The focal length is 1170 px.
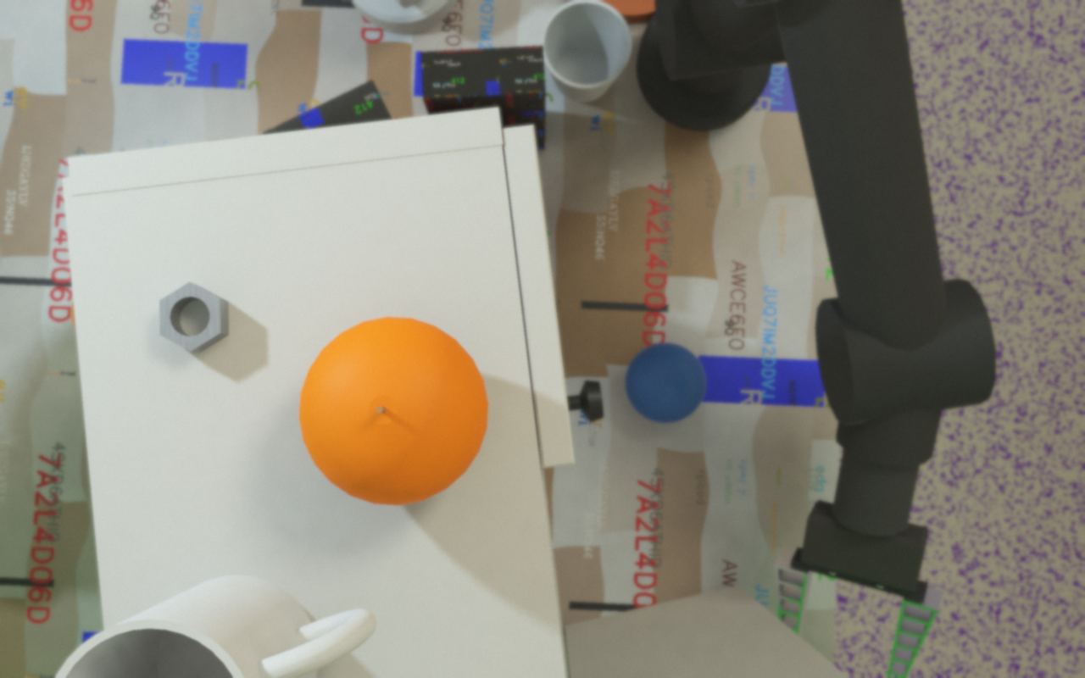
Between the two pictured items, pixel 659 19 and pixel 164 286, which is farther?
pixel 659 19

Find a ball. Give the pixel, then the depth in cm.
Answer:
[665,382], 92.9 cm

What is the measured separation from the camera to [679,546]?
38.83 inches

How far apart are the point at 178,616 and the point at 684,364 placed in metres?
0.593

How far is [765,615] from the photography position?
2.739 feet

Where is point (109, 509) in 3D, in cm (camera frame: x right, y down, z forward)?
(-18.6, 7.3, 50.2)

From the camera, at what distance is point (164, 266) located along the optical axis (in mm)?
509

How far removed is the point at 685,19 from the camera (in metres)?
0.835

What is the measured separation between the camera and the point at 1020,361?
1.917 m

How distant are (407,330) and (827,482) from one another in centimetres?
62.6

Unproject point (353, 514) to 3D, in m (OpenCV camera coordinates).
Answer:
(-0.081, 0.075, 0.502)

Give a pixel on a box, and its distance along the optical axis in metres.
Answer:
(488,84), 0.833 metres

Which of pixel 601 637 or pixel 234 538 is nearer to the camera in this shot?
pixel 234 538

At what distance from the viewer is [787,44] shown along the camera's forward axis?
641mm

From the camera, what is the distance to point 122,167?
511mm

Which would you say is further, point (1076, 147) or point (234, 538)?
point (1076, 147)

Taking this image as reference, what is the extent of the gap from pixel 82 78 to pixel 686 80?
52.1 cm

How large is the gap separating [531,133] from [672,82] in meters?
0.495

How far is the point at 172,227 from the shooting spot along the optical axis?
51.0cm
